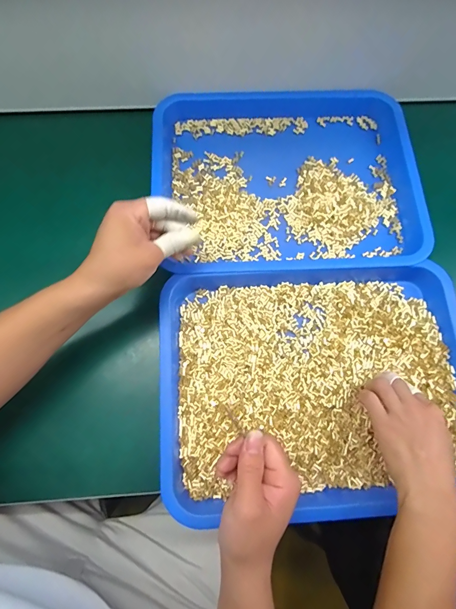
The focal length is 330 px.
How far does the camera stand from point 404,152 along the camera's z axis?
0.483 metres

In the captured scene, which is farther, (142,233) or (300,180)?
(300,180)

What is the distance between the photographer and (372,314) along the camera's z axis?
17.02 inches

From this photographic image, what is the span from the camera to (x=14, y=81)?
552 mm

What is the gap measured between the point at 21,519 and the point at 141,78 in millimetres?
769

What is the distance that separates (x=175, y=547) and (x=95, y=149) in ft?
2.128

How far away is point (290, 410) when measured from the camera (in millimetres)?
404

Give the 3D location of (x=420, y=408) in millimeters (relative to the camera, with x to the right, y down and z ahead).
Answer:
(200, 107, 338)

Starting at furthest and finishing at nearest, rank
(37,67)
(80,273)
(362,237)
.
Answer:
(37,67)
(362,237)
(80,273)

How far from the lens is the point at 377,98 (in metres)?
0.502

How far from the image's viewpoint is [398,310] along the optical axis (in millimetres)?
434

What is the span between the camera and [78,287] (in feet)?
1.054

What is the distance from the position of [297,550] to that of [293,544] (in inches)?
0.91

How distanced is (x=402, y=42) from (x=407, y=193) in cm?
21.6

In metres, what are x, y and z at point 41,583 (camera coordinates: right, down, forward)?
(-0.181, 0.271, 0.317)

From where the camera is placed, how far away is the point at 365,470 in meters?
0.392

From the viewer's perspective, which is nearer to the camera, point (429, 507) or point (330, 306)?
point (429, 507)

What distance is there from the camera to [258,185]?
49.5 centimetres

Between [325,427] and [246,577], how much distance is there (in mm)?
180

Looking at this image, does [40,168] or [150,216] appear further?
[40,168]

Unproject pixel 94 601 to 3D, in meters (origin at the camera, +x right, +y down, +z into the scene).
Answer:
(-0.143, 0.318, 0.349)

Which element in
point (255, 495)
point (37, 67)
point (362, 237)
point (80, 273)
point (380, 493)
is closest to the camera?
point (255, 495)

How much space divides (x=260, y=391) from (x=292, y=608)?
0.965m
